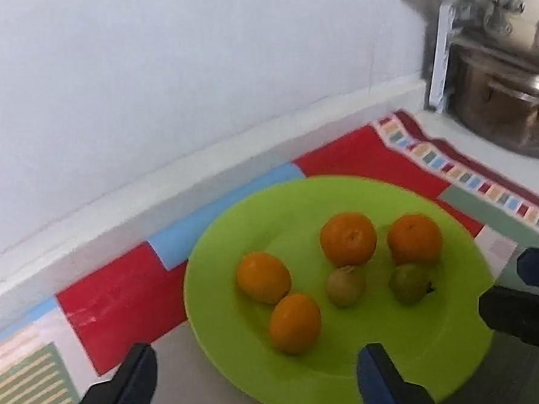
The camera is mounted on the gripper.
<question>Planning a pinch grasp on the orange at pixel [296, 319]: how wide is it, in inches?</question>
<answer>~1.1 in</answer>
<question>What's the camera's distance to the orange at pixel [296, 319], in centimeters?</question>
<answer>~20.0 cm</answer>
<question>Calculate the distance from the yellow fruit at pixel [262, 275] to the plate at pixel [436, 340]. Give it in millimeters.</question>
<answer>~117 mm</answer>
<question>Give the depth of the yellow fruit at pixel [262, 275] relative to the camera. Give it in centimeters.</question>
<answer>~22.8 cm</answer>
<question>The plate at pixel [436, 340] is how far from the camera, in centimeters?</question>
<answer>~20.6 cm</answer>
